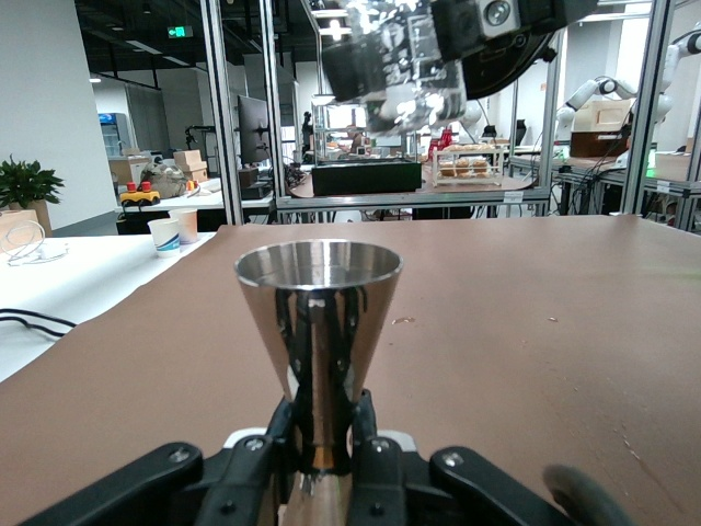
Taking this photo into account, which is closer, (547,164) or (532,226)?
(532,226)

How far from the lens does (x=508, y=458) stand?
1.108ft

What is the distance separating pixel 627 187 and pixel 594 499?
1.260m

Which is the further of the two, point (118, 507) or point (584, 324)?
point (584, 324)

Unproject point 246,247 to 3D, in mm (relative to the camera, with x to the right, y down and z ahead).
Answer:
(-262, -50, 1043)

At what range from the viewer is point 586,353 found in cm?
49.1

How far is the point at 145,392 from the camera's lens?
0.448m

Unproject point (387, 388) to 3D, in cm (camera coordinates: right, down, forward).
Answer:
(3.5, 12.6, 44.1)

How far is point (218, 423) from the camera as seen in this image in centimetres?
39.5

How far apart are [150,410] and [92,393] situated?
83 millimetres

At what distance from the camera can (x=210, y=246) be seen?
105.6 centimetres

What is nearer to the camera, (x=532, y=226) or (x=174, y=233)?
(x=174, y=233)

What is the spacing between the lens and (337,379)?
12.2 cm

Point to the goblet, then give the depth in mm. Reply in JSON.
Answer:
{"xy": [318, 311], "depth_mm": 109}

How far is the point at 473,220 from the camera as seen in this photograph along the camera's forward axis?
1.229 metres

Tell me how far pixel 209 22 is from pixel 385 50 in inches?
40.94

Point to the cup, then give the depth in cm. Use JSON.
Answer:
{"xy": [400, 60], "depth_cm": 25.1}

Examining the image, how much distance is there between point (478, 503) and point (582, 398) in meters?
0.376

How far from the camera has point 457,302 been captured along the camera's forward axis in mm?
653
